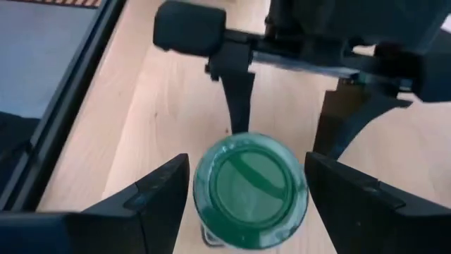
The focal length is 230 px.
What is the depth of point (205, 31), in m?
0.127
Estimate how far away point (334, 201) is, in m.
0.084
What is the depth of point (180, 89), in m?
0.237
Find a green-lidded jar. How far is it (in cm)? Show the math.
Pixel: (251, 191)
Endpoints: (194, 191), (307, 191)
Apparent span = 307 - 194 = 113 px
Real span ~ 4.7 cm
Distance = focal length * real span / apparent span = 230 * 4.7 / 113 = 9.6 cm
